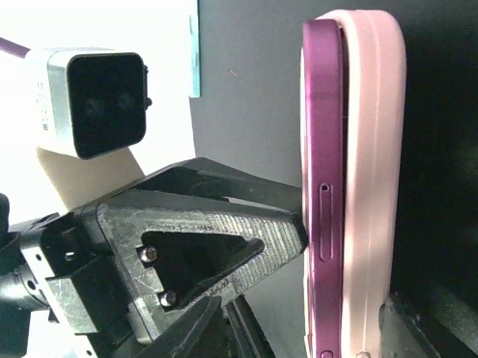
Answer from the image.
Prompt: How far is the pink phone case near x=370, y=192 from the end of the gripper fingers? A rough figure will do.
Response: 4 centimeters

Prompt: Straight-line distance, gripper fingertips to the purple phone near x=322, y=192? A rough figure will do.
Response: 3 centimeters

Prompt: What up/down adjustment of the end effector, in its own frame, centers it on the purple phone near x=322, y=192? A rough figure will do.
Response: up 3 centimeters

